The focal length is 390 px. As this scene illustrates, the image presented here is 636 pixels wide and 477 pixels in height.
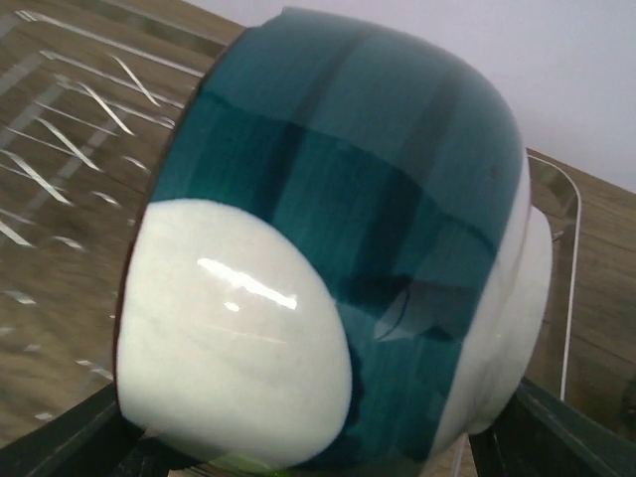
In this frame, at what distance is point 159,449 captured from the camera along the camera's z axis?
0.226 ft

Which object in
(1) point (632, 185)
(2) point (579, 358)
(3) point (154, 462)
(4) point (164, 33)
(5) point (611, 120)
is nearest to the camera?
(3) point (154, 462)

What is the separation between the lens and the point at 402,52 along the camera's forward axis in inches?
2.45

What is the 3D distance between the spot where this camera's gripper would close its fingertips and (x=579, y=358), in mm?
273

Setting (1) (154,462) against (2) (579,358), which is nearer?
(1) (154,462)

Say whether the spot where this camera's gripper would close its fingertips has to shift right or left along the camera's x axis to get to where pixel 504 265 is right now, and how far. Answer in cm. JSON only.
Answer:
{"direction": "right", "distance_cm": 2.5}

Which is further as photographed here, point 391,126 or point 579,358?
point 579,358

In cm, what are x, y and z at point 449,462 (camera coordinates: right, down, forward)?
(8.4, 14.1, 24.1)

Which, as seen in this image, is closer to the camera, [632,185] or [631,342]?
[631,342]

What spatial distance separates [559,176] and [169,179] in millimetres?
226

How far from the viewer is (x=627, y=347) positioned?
0.949 feet

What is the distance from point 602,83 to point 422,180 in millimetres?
348

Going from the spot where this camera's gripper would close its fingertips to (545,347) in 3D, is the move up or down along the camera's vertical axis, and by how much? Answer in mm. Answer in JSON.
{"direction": "down", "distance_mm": 46}

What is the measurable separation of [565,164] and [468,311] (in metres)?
0.398

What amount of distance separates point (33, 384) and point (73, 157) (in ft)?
0.595

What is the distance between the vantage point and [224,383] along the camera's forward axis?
0.055 meters

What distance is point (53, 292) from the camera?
269 mm

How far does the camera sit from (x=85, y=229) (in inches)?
11.57

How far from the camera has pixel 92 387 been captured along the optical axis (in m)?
0.243

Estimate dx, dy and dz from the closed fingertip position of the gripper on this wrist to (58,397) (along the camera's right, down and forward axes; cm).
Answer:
(-16.2, 6.5, 14.4)

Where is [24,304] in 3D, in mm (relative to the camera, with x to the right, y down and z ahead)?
(-200, 45, 263)

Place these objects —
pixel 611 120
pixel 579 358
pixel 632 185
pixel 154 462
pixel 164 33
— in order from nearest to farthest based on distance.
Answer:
1. pixel 154 462
2. pixel 164 33
3. pixel 579 358
4. pixel 611 120
5. pixel 632 185

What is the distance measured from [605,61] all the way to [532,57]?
0.165 ft

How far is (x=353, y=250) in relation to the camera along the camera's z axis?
0.050 metres

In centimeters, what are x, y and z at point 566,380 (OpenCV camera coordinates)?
(17.8, 10.1, 27.3)

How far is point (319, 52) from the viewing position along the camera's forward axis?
5.9 centimetres

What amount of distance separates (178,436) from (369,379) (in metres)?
0.035
